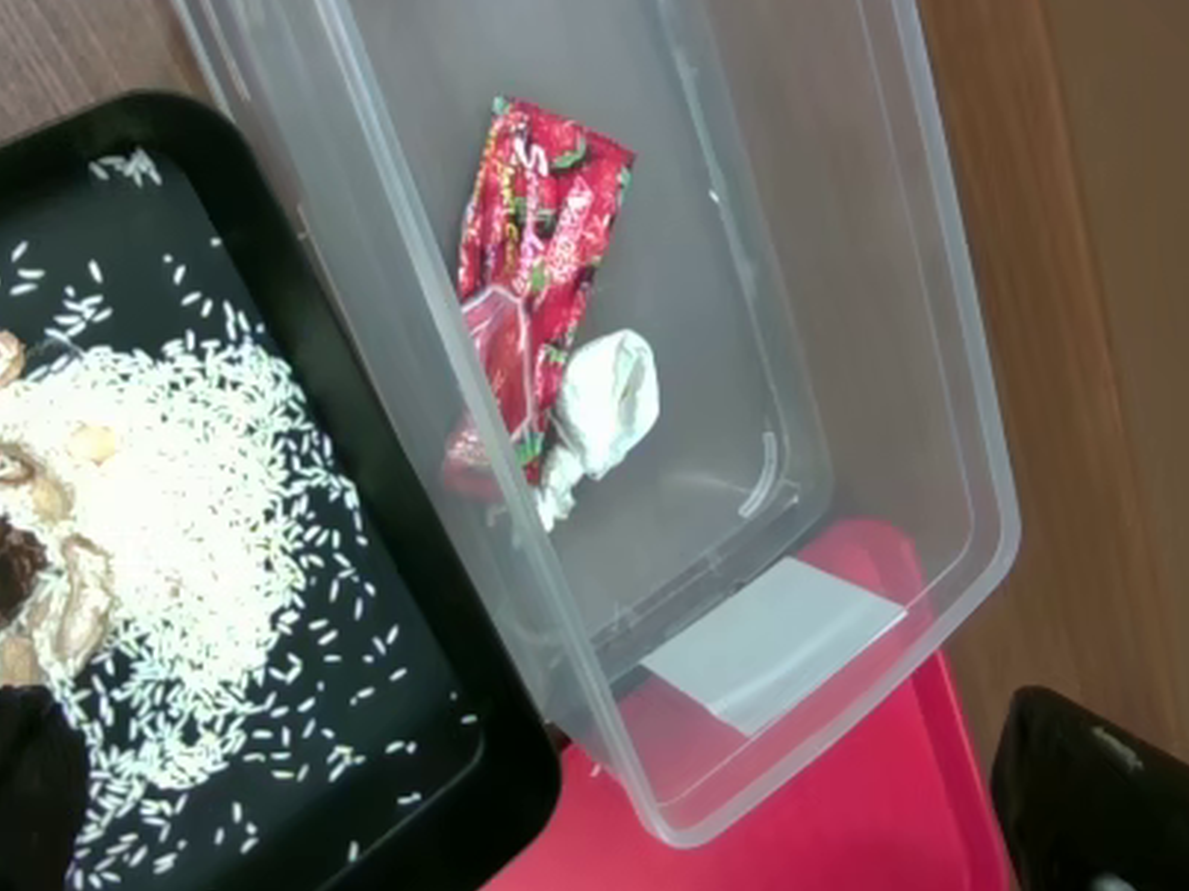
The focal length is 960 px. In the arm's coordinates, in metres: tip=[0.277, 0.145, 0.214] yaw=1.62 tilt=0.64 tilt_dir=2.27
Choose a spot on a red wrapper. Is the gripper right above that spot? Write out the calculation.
Red wrapper: pixel (554, 166)
Where the gripper would land: (159, 451)
Offset right in the image ≈ 0.130 m
Offset up in the image ≈ 0.094 m
Image right, in the arm's axes = (cos(yaw), sin(yaw)) = (cos(1.62), sin(1.62)) = (-0.049, 0.999)
Image up, in the arm's axes = (-sin(yaw), cos(yaw)) = (-0.999, -0.049)
Move = offset right × image right + offset up × image up = 0.130 × (-0.049, 0.999) + 0.094 × (-0.999, -0.049) = (-0.100, 0.125) m
Goal = tip + move = (0.277, 0.145) + (-0.100, 0.125) = (0.177, 0.270) m
Length of the move = √((-0.100)² + 0.125²) = 0.160 m
Lined up (within 0.02 m)? 0.160 ≥ 0.02, so no
